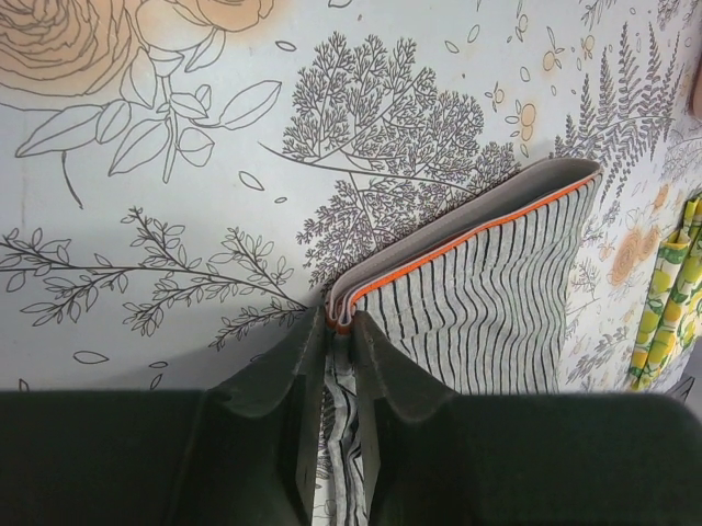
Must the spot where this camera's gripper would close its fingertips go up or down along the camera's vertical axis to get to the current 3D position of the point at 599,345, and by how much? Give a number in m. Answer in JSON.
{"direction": "down", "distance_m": 0.047}

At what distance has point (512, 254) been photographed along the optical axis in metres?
0.202

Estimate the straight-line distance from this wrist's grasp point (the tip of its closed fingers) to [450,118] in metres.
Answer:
0.085

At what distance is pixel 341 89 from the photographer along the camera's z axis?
0.129m

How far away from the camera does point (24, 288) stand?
9.6 cm

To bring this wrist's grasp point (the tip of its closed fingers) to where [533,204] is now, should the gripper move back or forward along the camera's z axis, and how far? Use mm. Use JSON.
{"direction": "forward", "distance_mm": 39}

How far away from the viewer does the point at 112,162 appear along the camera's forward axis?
99 mm

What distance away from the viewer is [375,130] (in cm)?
14.1

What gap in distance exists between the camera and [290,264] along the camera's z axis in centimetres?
13.8

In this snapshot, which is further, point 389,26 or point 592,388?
point 592,388

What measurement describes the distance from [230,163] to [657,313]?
16.70 inches

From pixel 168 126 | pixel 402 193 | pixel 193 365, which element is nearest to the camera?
pixel 168 126

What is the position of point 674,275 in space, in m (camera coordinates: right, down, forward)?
(0.286, 0.007, 0.367)

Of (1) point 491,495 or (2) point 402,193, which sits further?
(2) point 402,193

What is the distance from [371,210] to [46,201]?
0.312 feet

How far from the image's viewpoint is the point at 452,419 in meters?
0.034

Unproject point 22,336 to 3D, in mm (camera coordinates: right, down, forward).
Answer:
(-75, 16, 99)

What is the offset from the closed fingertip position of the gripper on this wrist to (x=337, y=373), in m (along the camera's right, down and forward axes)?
(-0.001, 0.023, 0.016)

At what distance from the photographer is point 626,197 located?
0.286 m

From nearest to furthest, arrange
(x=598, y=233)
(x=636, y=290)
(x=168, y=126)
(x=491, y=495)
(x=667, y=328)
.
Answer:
(x=491, y=495) → (x=168, y=126) → (x=598, y=233) → (x=636, y=290) → (x=667, y=328)

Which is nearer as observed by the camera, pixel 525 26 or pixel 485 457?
pixel 485 457

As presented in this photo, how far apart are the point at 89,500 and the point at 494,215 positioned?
0.183m

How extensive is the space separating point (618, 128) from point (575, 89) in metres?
0.062

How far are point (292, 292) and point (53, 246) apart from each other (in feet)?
0.224

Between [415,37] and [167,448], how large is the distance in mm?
144

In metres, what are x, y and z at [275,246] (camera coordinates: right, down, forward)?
(-0.020, -0.006, 0.133)

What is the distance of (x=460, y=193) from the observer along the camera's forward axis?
0.178 metres
